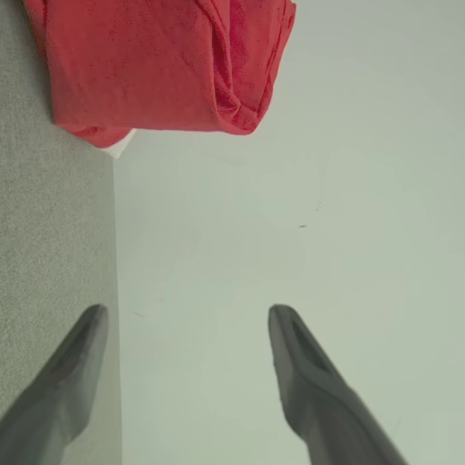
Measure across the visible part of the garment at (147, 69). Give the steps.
Actual size ~ 11.8 cm
Edges: (48, 69), (278, 69)
Size in pixels = 278 - 48 = 230 px
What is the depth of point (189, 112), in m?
0.195
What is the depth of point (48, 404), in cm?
7.4
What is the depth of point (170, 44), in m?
0.178
